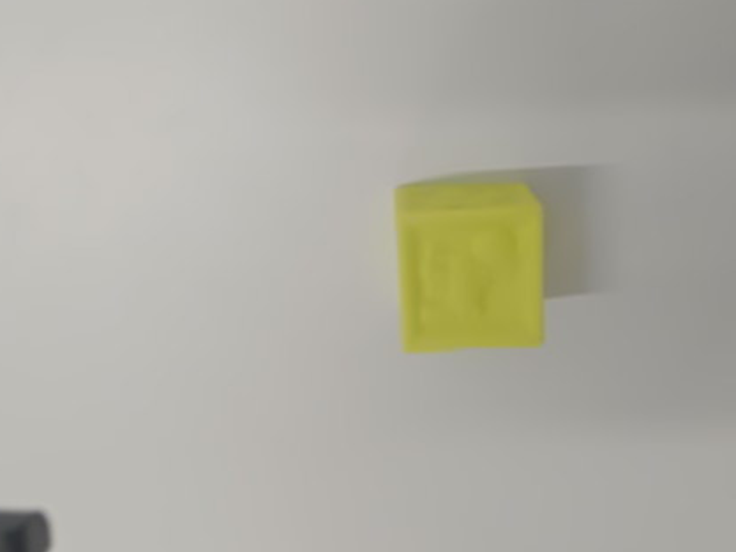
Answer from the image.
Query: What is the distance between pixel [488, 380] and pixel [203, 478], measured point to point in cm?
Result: 13.8
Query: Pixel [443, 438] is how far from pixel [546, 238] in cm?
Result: 10.2
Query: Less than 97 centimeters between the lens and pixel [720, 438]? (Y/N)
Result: Y
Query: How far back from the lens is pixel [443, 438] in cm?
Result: 40.1
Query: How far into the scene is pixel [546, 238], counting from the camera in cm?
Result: 37.5
